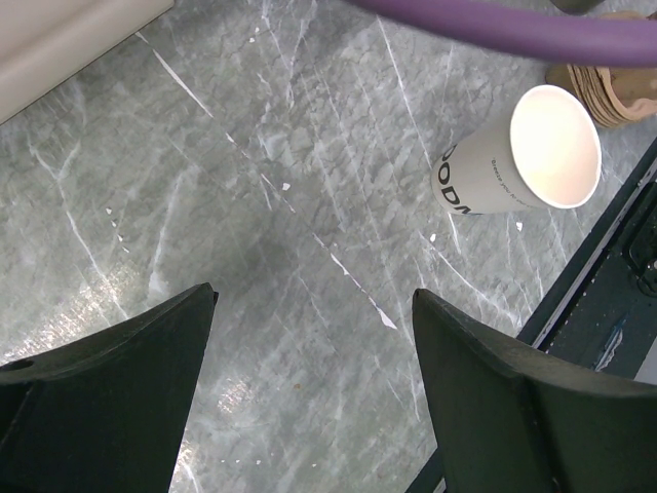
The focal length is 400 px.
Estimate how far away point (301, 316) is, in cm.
31.6
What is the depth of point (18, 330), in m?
0.250
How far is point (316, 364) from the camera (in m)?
0.317
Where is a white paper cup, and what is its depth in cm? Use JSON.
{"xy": [544, 125], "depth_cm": 29.8}
